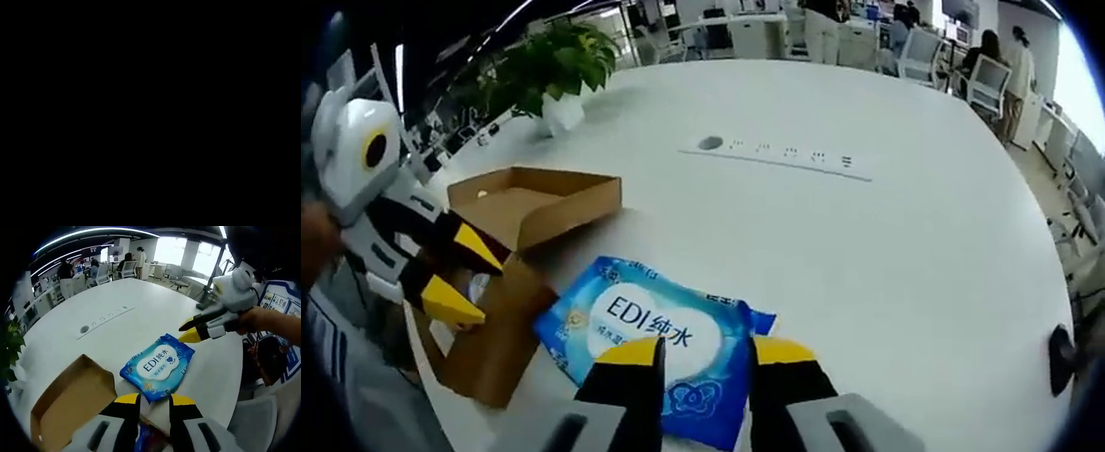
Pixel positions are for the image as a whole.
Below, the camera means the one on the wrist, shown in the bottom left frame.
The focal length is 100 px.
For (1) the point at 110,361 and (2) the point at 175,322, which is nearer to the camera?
(1) the point at 110,361

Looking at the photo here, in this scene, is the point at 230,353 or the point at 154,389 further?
the point at 230,353

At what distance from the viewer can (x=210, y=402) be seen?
0.216 meters

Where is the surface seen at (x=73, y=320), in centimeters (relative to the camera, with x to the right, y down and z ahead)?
(-38.8, -13.5, 33.7)

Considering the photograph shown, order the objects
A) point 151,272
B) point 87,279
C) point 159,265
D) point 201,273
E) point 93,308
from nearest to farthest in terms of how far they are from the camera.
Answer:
point 93,308 → point 87,279 → point 201,273 → point 159,265 → point 151,272

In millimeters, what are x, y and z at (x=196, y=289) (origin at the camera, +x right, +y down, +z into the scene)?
(820, -1197, 1596)

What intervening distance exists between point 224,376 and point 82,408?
43.1cm

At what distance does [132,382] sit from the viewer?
0.192 m

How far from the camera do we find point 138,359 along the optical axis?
0.753 feet

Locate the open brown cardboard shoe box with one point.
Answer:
(70,397)

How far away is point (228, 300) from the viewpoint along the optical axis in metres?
0.117

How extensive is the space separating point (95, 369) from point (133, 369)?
0.099 m

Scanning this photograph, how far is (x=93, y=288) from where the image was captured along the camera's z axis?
0.612 metres

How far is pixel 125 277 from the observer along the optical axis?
212.3cm

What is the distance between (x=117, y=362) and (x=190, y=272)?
4.302m

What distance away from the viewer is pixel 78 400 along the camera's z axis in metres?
0.165

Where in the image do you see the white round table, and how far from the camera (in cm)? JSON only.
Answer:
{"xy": [117, 327], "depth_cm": 34.0}

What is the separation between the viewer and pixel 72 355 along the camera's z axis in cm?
24.0

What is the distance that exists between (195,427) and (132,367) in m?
0.186
